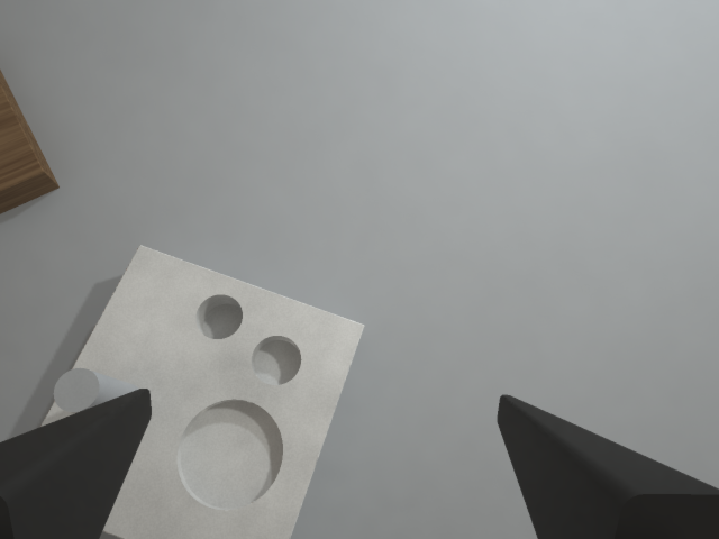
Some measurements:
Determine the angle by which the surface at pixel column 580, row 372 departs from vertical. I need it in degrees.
Approximately 90 degrees.

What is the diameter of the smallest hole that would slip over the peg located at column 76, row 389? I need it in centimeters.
Approximately 1.5 centimeters.

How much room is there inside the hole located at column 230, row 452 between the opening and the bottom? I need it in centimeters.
Approximately 0.6 centimeters.

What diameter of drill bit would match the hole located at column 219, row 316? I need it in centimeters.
Approximately 2.2 centimeters.

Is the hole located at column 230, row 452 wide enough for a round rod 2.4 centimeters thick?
Yes.

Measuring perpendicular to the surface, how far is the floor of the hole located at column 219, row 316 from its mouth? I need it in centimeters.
Approximately 1.7 centimeters.

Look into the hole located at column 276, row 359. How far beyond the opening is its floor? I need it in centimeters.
Approximately 1.1 centimeters.

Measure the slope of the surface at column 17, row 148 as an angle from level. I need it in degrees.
Approximately 0 degrees.

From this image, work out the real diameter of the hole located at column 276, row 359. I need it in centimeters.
Approximately 2.3 centimeters.

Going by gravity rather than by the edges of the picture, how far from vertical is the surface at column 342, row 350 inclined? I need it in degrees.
Approximately 90 degrees.

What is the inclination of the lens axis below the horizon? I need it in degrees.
Approximately 70 degrees.

